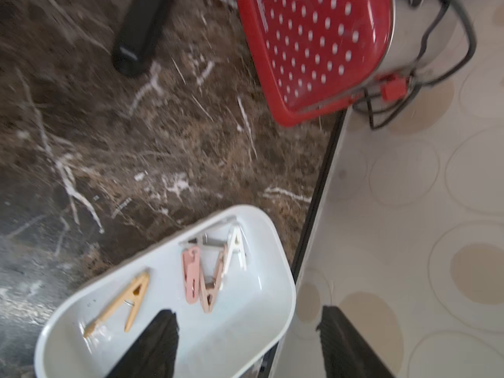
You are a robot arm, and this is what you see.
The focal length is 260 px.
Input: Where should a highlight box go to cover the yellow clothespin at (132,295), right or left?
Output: Left
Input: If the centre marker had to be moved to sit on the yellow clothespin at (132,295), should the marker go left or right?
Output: Left
